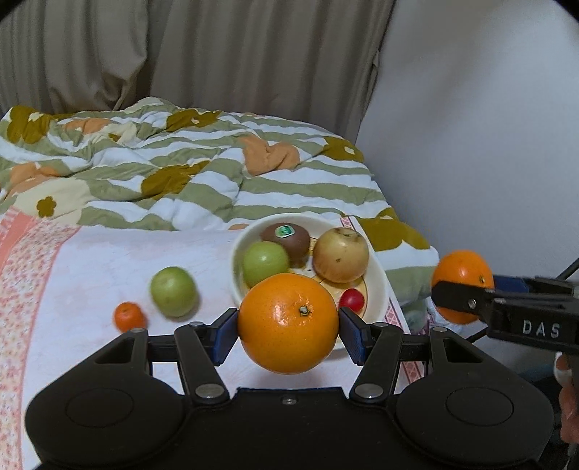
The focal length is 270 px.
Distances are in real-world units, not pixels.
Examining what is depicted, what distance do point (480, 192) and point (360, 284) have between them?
60.1 cm

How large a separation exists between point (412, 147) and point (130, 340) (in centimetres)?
109.3

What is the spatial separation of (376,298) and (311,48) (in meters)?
1.269

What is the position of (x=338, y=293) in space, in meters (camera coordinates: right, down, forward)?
(0.062, 0.052, 0.341)

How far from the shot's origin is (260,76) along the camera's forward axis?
3.689 ft

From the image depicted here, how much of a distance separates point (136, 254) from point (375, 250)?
47.1 centimetres

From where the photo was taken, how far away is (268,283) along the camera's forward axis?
0.142 metres

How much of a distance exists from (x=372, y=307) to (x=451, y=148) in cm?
73.1

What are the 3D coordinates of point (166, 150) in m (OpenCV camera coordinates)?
(-0.419, -0.346, 0.804)

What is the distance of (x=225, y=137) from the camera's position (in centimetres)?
92.2

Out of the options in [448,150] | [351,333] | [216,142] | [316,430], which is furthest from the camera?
[216,142]

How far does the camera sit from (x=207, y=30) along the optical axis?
89.1cm

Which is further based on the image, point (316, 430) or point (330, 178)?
point (330, 178)

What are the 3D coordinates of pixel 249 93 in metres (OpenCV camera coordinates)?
(-0.203, -0.805, 1.190)

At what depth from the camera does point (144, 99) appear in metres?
1.004

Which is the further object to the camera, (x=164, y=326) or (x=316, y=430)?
(x=164, y=326)

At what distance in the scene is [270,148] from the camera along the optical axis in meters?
0.900

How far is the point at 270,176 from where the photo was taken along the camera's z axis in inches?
32.84

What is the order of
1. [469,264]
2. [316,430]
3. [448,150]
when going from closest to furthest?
[316,430] < [469,264] < [448,150]

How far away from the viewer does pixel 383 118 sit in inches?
42.58

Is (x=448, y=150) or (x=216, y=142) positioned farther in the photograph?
(x=216, y=142)

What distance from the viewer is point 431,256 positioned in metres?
0.582

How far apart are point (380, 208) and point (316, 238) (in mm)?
480
